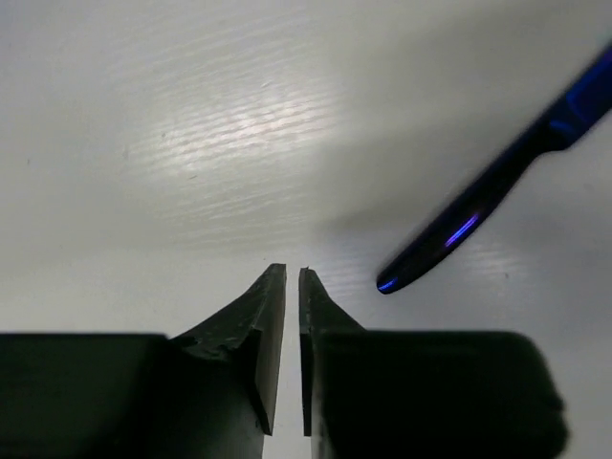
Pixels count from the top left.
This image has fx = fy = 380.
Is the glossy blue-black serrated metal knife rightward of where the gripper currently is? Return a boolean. True
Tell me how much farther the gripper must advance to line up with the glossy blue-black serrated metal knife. 5.5 centimeters
